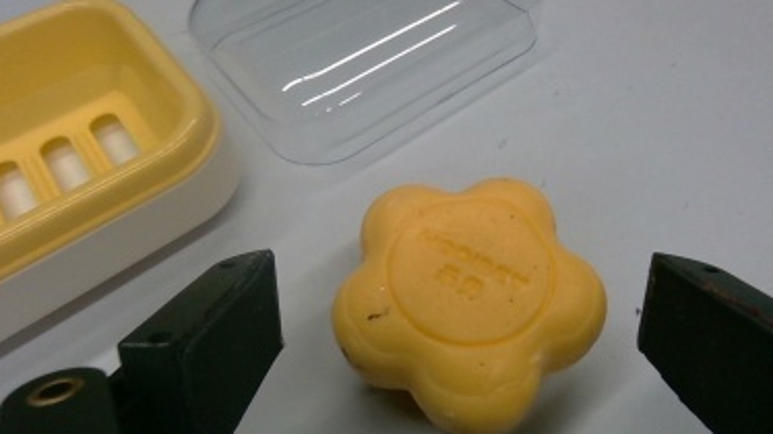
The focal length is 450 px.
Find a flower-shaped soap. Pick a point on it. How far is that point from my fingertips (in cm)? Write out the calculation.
Where the fingertips would meet: pixel (453, 278), depth ≈ 11.4 cm
Flower-shaped soap: pixel (472, 302), depth ≈ 9.7 cm
Forward = object depth - fingertip depth = 9.7 - 11.4 = -1.7 cm
Right of the fingertips ≈ 0.3 cm
Down from the fingertips ≈ 0.4 cm
Distance = √(forward² + right² + down²) = √((-1.7)² + 0.3² + 0.4²) = 1.8 cm
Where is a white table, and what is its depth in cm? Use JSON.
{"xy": [701, 133], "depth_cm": 16.6}
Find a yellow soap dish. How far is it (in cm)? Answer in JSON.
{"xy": [75, 156], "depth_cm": 15.7}
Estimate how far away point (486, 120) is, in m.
0.171
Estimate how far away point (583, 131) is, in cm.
16.7
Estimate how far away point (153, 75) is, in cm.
14.2
